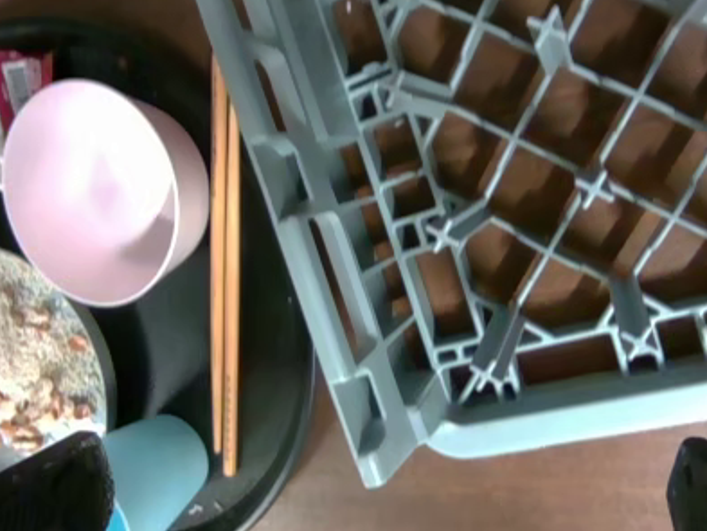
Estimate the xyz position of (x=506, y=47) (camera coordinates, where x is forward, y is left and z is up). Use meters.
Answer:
(0.259, -0.069, 0.099)

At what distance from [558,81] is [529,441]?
0.545 feet

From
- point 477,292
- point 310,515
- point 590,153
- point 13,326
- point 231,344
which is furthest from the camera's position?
point 13,326

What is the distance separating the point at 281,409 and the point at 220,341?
56 millimetres

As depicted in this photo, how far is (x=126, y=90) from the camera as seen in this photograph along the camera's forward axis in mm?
346

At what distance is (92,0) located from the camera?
350 millimetres

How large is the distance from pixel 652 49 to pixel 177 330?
0.992 ft

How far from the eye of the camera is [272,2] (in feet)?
0.778

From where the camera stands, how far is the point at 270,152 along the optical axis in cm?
22.0

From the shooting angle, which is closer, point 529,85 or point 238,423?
point 529,85

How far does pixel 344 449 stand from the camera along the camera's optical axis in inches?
13.65

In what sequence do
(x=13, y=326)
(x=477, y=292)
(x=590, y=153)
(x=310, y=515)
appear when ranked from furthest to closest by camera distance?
(x=13, y=326), (x=310, y=515), (x=477, y=292), (x=590, y=153)

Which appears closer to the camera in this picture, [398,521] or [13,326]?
[398,521]

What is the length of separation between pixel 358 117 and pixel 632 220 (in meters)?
0.135

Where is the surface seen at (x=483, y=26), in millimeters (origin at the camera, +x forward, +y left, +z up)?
(254, -58, 107)

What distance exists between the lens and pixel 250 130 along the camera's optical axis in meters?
0.213

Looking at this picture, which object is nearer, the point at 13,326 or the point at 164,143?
the point at 164,143

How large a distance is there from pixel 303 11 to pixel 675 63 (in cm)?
16.3

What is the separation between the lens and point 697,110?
0.235 metres

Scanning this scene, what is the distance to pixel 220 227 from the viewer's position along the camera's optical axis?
0.317 m

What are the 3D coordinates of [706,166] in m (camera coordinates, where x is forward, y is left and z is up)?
(0.233, -0.146, 0.041)

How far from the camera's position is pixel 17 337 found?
403 millimetres

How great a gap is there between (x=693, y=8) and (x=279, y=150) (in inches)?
6.25
